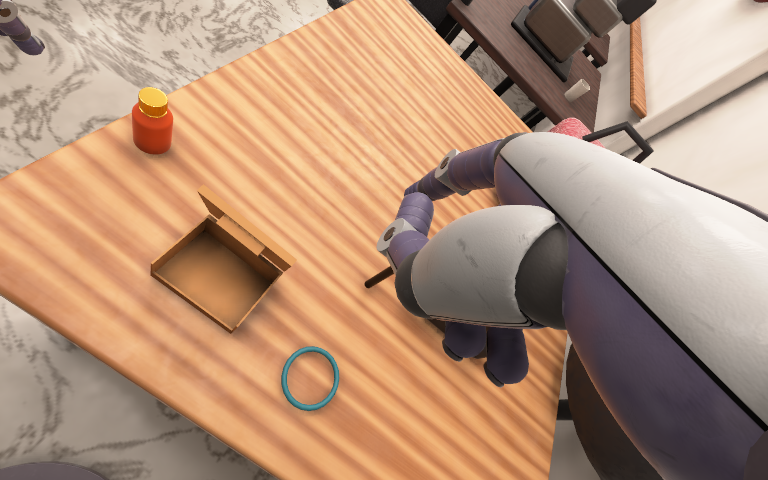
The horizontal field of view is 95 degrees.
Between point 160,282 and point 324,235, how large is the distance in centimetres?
31.8

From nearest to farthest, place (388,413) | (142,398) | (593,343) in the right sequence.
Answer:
(593,343) < (388,413) < (142,398)

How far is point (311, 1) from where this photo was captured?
2293 millimetres

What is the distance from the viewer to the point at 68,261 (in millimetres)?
531

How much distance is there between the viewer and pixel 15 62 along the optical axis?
1.268 meters

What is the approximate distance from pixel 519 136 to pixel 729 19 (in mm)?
2744

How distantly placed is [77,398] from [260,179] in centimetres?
88.5

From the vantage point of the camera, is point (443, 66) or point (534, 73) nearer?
point (443, 66)

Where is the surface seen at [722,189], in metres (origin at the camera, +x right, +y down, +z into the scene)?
(1.257, -0.188, 1.319)

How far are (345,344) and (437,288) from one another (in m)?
0.643

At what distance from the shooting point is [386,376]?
2.379 feet

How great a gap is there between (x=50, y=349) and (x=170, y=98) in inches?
33.83

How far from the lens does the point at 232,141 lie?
75.3 centimetres

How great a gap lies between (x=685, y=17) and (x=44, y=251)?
11.149 ft

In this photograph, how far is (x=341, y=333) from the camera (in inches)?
27.99

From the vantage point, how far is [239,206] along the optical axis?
0.704 m

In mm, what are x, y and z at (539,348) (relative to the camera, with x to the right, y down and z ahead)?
(438, 306, 1001)

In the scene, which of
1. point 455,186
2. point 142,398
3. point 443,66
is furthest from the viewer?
point 443,66

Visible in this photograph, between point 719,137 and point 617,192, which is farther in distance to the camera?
point 719,137

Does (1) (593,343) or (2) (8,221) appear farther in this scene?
(2) (8,221)

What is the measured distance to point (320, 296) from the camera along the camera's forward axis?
71.9 centimetres

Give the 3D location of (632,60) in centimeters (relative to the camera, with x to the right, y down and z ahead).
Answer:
(158.5, -114.5, 226.4)

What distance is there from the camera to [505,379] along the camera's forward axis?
0.126m
